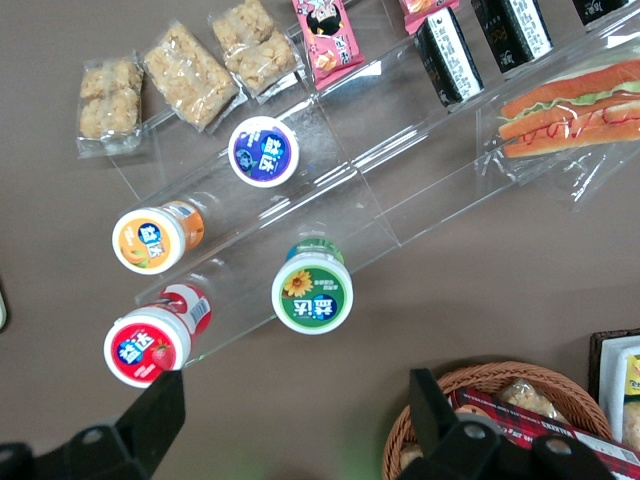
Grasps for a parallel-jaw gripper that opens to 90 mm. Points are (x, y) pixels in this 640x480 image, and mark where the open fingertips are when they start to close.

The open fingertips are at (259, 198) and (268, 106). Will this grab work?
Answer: Yes

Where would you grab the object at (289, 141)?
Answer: [[258, 196], [279, 110]]

